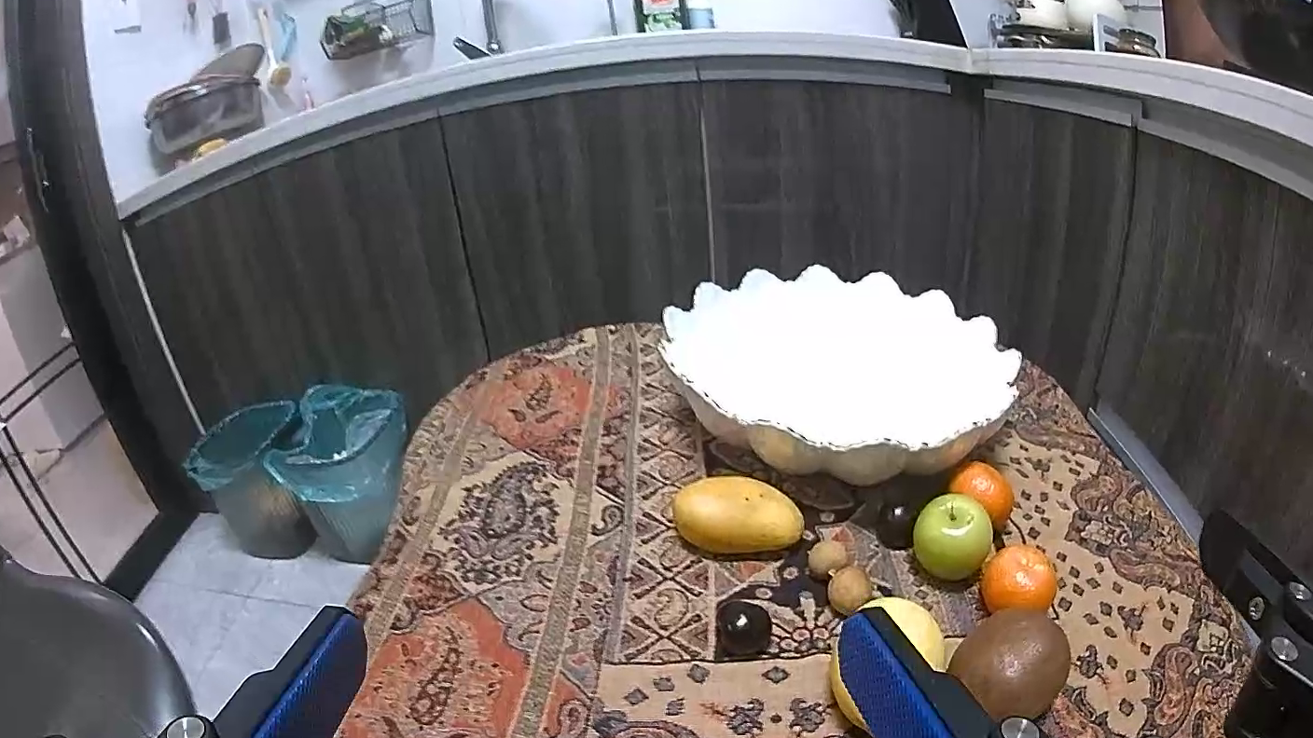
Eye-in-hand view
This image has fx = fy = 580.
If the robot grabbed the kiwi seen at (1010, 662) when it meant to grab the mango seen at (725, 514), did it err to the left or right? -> Right
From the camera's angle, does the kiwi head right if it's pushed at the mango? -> No
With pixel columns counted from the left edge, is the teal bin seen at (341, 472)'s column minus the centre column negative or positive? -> Negative
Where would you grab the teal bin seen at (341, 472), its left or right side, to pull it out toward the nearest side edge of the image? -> Left
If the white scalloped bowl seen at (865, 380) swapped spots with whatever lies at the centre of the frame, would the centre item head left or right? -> Right
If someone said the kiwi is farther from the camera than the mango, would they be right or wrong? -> Wrong
